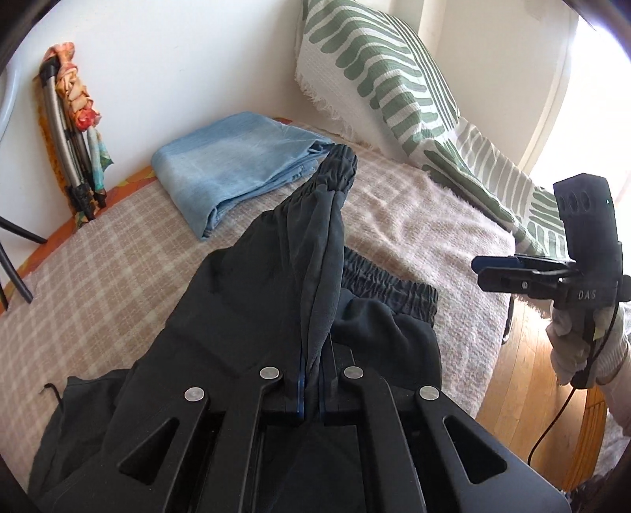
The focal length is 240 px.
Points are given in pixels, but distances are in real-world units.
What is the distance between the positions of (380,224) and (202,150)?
34.5cm

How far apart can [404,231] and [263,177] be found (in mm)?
224

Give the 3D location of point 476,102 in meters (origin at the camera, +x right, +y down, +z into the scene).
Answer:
(0.665, -0.642, 0.646)

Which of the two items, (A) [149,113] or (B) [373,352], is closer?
(B) [373,352]

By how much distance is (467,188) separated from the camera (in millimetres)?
418

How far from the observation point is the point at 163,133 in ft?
1.309

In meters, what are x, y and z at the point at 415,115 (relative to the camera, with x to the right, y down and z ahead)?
(0.222, -0.314, 0.417)

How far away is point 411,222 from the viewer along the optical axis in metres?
0.361

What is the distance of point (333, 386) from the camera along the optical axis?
2.93 inches

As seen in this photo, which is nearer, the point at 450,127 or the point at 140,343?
the point at 140,343

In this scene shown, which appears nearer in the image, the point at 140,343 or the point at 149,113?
the point at 140,343

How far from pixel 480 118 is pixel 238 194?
0.997 metres

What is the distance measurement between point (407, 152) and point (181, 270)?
19.18 inches

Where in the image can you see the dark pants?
(315, 245)

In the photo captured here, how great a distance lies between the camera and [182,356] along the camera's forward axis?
177 mm

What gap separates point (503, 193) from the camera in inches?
23.33

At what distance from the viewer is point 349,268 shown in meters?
0.257

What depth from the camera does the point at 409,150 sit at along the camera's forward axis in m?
0.459
